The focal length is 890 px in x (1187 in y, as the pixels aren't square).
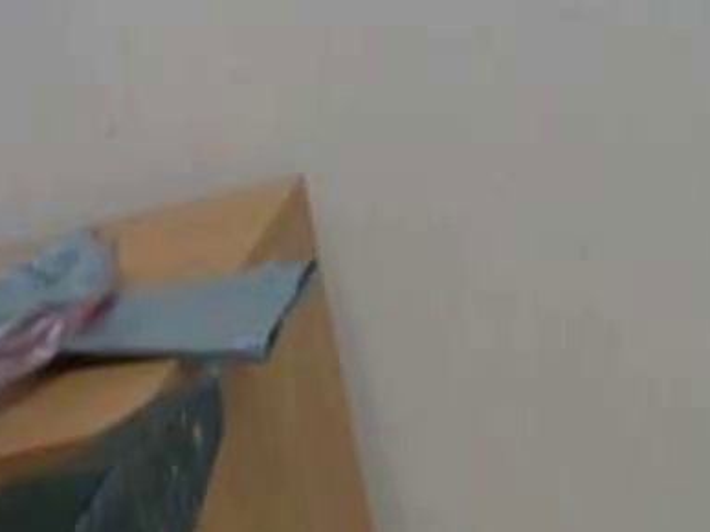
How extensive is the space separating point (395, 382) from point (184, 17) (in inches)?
10.77

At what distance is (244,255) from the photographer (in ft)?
1.867

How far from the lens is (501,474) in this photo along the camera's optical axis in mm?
770

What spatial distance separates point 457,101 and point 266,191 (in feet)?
0.506

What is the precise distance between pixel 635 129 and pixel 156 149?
14.89 inches

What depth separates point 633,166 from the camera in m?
0.686

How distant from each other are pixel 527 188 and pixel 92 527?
0.636 metres

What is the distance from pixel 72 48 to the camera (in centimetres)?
74.1

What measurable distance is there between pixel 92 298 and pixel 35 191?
317 mm

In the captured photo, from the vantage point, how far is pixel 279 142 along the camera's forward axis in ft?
2.395

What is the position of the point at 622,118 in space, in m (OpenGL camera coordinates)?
(0.210, 0.087, -0.679)

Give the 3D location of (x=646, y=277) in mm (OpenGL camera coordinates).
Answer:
(239, -7, -706)

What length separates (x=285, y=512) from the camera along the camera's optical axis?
56.5cm

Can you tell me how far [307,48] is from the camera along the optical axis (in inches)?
27.89

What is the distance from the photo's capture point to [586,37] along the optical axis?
2.195 feet

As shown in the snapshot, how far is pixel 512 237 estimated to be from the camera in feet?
2.350

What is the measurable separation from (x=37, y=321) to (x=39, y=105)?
32.8cm

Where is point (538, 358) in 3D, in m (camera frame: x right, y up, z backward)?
(0.155, -0.058, -0.738)
